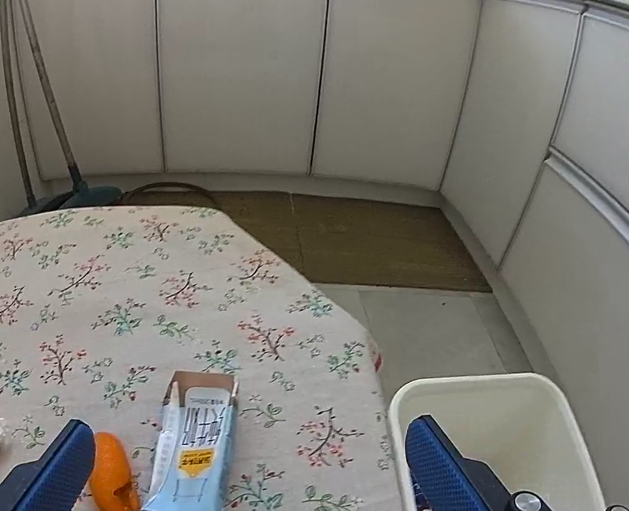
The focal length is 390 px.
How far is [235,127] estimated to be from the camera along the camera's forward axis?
3.161ft

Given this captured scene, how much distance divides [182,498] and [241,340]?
17.1 cm

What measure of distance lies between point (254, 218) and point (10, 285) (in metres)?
0.71

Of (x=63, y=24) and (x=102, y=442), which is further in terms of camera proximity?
(x=63, y=24)

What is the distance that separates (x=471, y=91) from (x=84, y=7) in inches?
39.49

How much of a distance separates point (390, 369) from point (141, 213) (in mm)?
499

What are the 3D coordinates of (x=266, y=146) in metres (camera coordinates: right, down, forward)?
(-0.121, -0.295, 1.011)

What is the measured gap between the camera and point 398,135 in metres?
1.03

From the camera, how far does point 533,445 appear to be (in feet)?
1.18

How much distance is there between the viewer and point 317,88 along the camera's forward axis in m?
0.93

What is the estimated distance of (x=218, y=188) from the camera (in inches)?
42.88

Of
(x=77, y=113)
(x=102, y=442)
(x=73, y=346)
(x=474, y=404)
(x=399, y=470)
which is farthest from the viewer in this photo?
(x=77, y=113)

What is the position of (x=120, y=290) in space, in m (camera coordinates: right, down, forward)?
(-0.203, 0.033, 0.371)

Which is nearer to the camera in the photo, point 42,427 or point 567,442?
point 42,427

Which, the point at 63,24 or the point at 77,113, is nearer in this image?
the point at 63,24

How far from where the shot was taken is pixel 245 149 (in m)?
1.01

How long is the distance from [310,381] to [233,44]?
827 mm

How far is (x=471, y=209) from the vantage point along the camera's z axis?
975 mm

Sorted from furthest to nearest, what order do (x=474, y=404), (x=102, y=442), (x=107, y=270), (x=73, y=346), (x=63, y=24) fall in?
(x=63, y=24)
(x=107, y=270)
(x=474, y=404)
(x=73, y=346)
(x=102, y=442)

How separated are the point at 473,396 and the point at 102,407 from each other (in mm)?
351

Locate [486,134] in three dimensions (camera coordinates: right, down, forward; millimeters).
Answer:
(440, -317, 885)

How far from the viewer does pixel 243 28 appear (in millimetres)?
810

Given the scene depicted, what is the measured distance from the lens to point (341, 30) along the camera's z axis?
2.762ft
